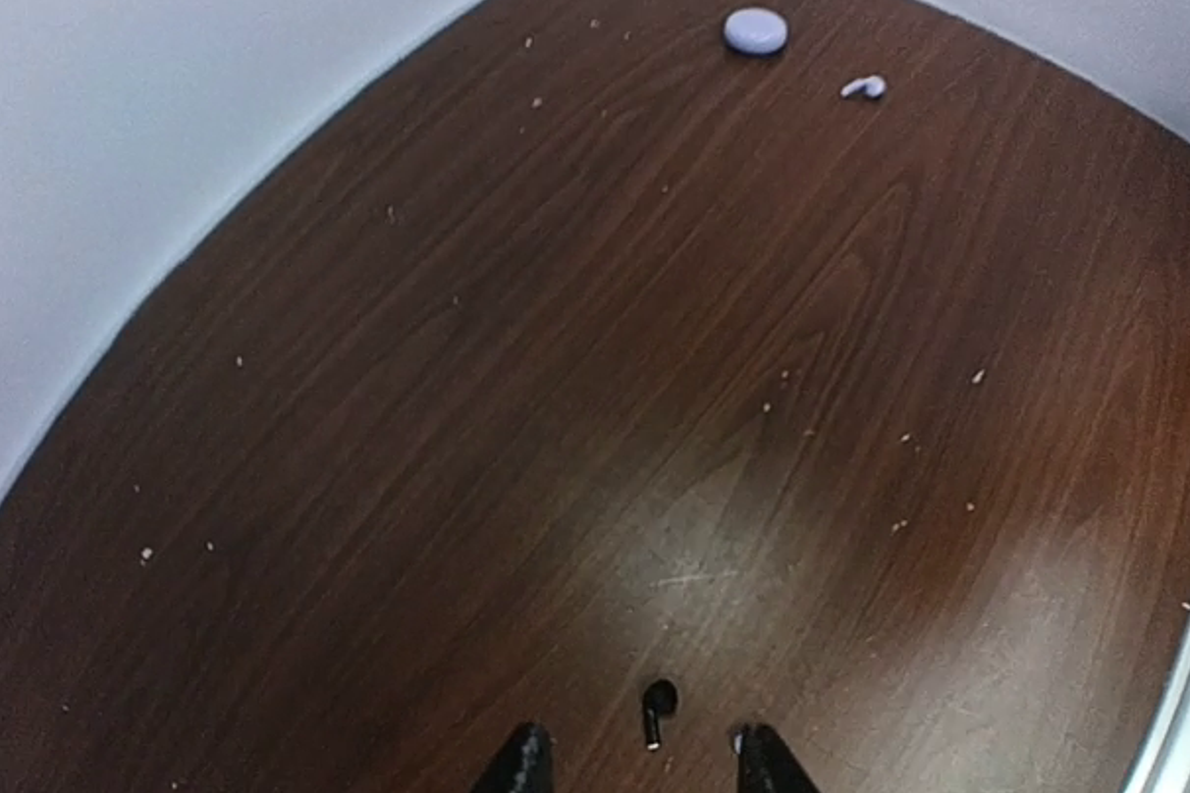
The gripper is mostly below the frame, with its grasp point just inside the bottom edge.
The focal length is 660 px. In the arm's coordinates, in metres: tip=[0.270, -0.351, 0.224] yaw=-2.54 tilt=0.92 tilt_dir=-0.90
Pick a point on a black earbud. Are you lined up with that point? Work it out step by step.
Black earbud: at (658, 711)
Going straight down, the gripper lands at: (678, 742)
Gap right in the image: about -0.009 m
Gap up in the image: about 0.015 m
Image right, in the arm's axes = (cos(yaw), sin(yaw)) = (cos(-2.54), sin(-2.54)) = (-0.824, -0.566)
Image up, in the arm's axes = (-sin(yaw), cos(yaw)) = (0.566, -0.824)
Move = gap right * image right + gap up * image up = -0.009 * (-0.824, -0.566) + 0.015 * (0.566, -0.824) = (0.016, -0.007) m
Goal = tip + move = (0.270, -0.351) + (0.016, -0.007) = (0.286, -0.358) m
Distance to move = sqrt(0.016^2 + (-0.007)^2) = 0.017 m
Lined up (within 0.02 m)? 0.017 < 0.02, so yes
